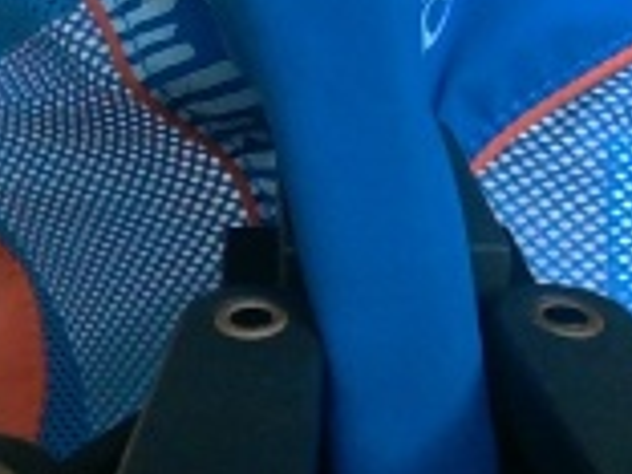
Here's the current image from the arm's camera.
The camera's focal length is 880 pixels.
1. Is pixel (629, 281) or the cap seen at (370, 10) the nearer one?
The cap seen at (370, 10)
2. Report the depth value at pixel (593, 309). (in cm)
~7.8 cm
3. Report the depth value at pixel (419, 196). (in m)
~0.078 m
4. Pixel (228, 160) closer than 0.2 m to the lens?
Yes
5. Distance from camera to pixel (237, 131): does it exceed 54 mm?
Yes
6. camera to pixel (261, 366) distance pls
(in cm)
~7.1 cm
